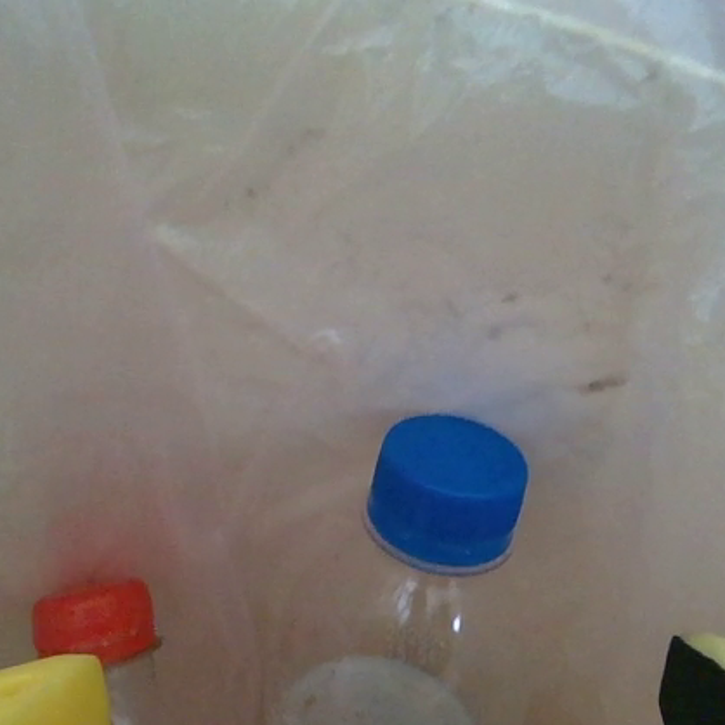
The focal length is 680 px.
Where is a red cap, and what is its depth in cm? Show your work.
Location: (101, 620)
Edge pixels: (33, 636), (152, 616)
Size in the image = √((152 − 33)² + (636 − 616)²) = 121 px
Physical size ≈ 2.9 cm
Depth = focal length × physical size / size in the image = 680 × 2.9 / 121 = 16.3 cm
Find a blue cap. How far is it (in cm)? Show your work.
Location: (448, 486)
Edge pixels: (428, 569), (466, 418)
Size in the image = √((466 − 428)² + (569 − 418)²) = 156 px
Physical size ≈ 3.1 cm
Depth = focal length × physical size / size in the image = 680 × 3.1 / 156 = 13.5 cm
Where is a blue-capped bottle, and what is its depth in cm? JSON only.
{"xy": [399, 675], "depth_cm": 15.4}
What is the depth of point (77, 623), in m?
0.171
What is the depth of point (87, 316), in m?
0.117
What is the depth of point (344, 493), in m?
0.156
